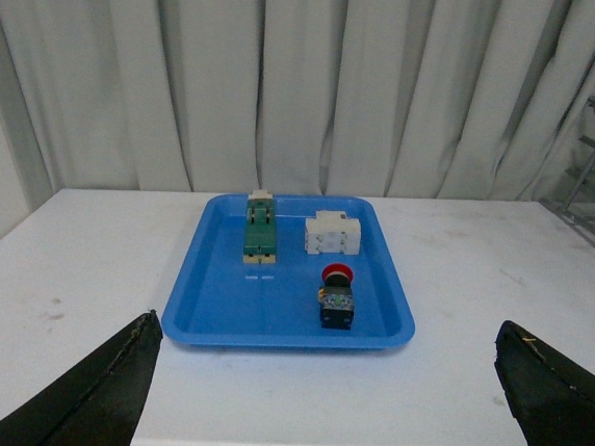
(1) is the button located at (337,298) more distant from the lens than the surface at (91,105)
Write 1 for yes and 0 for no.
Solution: 0
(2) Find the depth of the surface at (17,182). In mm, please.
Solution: I'd estimate 650 millimetres.
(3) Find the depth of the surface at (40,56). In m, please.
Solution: About 0.611 metres from the camera.
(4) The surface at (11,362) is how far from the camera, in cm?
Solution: The camera is 41.2 centimetres from the surface at (11,362).
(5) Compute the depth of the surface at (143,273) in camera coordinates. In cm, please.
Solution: Roughly 54.6 centimetres.
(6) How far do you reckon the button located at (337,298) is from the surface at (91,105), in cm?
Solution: Just about 50.6 centimetres.
